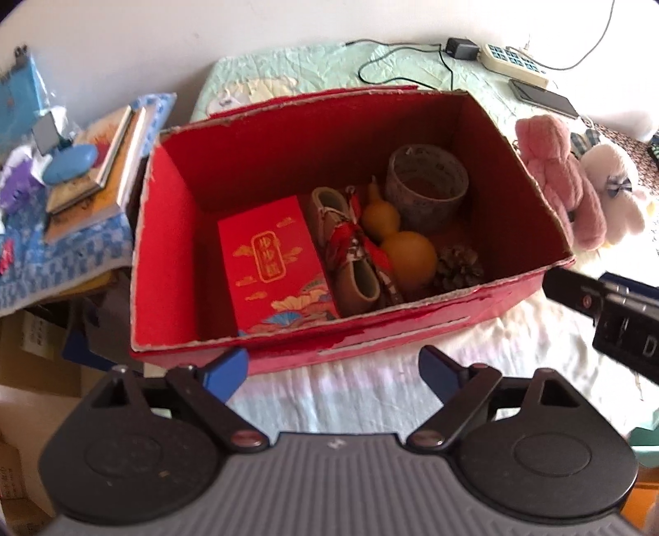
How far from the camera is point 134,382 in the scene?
73 millimetres

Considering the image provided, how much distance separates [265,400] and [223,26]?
0.636m

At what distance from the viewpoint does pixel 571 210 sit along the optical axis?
24.9 centimetres

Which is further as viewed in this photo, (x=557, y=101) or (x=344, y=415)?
(x=557, y=101)

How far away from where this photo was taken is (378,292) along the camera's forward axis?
0.238 metres

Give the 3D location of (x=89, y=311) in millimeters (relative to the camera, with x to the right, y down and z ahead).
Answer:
(-713, 106, 654)

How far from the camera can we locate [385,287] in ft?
0.786

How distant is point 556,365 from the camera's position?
0.834 ft

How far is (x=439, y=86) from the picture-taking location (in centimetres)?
43.7

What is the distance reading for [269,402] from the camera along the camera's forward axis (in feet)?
0.802

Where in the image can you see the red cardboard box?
(350, 342)

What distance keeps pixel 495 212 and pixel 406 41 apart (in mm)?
506

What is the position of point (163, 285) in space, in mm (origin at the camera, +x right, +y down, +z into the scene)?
(-126, 8, 194)

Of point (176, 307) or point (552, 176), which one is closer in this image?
point (176, 307)

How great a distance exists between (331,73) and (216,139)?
12.80 inches

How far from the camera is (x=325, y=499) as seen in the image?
42mm

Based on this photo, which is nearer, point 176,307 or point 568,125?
point 176,307

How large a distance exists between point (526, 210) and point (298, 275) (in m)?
0.191
